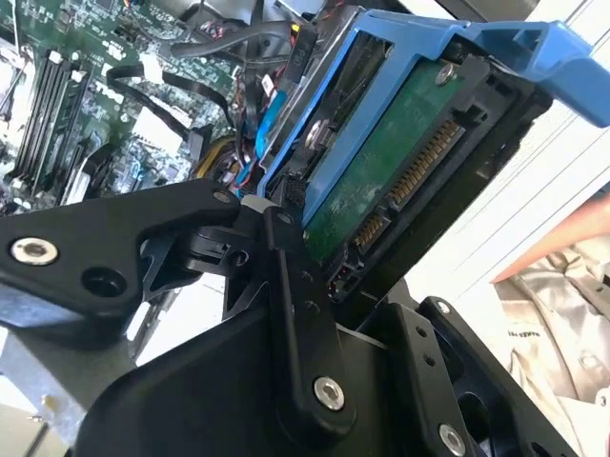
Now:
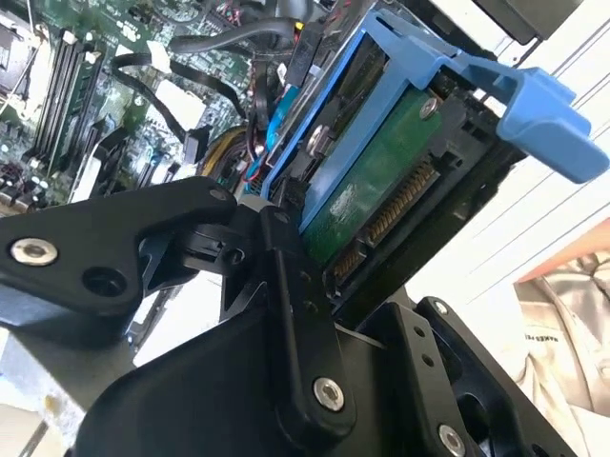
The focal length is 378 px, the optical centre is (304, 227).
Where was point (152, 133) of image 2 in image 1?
[139, 149]
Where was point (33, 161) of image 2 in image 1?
[16, 181]
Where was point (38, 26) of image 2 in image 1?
[23, 47]
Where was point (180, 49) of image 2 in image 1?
[180, 52]
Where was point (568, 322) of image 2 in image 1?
[547, 317]
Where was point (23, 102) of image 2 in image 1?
[6, 122]
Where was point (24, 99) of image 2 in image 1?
[7, 120]
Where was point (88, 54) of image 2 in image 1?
[74, 73]
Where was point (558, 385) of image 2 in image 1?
[544, 377]
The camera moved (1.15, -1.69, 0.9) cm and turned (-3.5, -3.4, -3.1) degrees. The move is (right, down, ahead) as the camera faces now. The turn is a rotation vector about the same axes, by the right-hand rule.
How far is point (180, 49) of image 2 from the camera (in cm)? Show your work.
Match in image 1: (180, 52)
Lens distortion: small
Corrected for the turn = (180, 52) rotated by (3.5, 3.4, 3.1) degrees = (211, 20)
Disparity in x = 211 - 180 = 31 px
Pixels from centre = 211 - 304 = -93 px
Depth = (focal length * move right - pixels from centre * move ahead) / disparity = (378 * 1.15 - (-93) * 0.9) / 31 = (434.7 - (-83.7)) / 31 = 518.4 / 31 = 16.7 cm
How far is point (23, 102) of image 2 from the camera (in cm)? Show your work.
Match in image 1: (6, 122)
Lens distortion: small
Corrected for the turn = (6, 122) rotated by (3.5, 3.4, 3.1) degrees = (42, 87)
Disparity in x = 42 - 23 = 19 px
Pixels from centre = 42 - 304 = -262 px
Depth = (focal length * move right - pixels from centre * move ahead) / disparity = (378 * 1.15 - (-262) * 0.9) / 19 = (434.7 - (-235.8)) / 19 = 670.5 / 19 = 35.3 cm
